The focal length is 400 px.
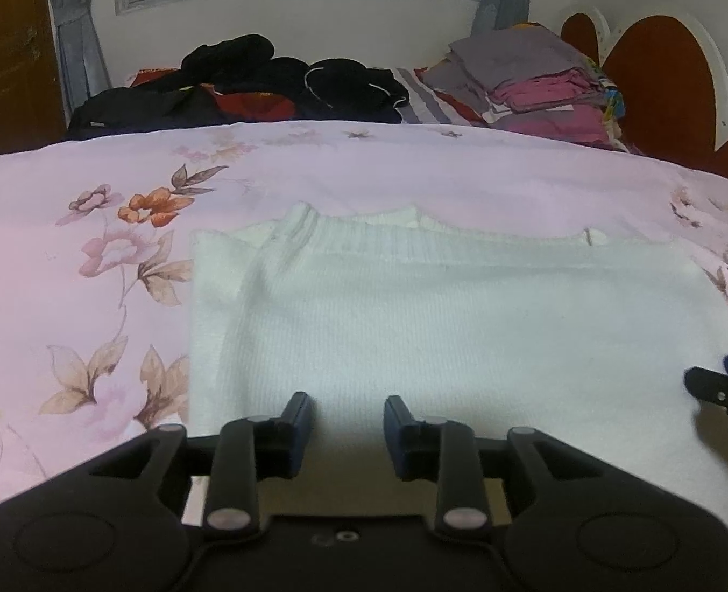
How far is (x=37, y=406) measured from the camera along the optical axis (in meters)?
0.154

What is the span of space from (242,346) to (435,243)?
0.460ft

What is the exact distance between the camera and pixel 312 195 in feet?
0.949

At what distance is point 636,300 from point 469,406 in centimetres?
16.9

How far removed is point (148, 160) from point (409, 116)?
3.263ft

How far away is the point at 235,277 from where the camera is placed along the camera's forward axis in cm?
22.3

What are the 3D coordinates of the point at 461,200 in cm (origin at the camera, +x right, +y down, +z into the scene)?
(7.8, -7.6, 30.5)

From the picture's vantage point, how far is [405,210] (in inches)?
10.85

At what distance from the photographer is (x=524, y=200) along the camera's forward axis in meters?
0.316

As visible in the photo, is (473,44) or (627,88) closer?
(627,88)

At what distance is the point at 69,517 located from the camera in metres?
0.047

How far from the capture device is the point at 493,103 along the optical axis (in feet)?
3.863

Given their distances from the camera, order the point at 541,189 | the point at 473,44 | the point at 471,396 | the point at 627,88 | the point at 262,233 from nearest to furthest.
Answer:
the point at 471,396, the point at 262,233, the point at 541,189, the point at 627,88, the point at 473,44

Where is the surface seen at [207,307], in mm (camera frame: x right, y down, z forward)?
(-85, 6, 207)

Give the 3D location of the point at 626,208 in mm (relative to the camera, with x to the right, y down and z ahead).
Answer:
(271, -91, 341)

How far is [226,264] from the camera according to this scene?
0.229 meters

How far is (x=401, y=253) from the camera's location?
0.817 ft

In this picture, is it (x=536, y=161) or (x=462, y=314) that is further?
(x=536, y=161)

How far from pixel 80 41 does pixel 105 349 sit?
180.8cm

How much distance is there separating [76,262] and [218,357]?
0.142 metres

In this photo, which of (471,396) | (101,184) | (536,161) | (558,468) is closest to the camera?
(558,468)

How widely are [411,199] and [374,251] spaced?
73 mm

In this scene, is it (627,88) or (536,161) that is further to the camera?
(627,88)
